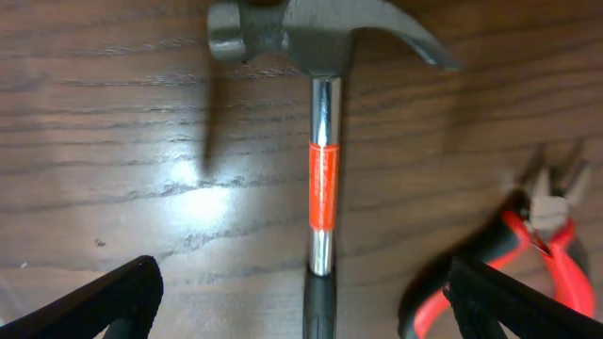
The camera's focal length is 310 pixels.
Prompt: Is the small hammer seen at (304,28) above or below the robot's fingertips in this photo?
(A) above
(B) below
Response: A

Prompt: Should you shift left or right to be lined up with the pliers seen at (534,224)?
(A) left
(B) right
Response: B

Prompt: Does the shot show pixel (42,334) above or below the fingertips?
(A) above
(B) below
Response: B

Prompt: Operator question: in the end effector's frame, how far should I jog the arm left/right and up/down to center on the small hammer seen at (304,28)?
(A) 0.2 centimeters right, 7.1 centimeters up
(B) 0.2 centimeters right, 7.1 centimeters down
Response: A

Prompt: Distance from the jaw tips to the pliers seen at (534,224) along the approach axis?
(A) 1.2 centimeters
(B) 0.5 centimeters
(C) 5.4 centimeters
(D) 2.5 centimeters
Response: D

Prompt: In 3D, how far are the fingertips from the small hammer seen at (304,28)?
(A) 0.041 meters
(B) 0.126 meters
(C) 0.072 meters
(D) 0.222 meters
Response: C

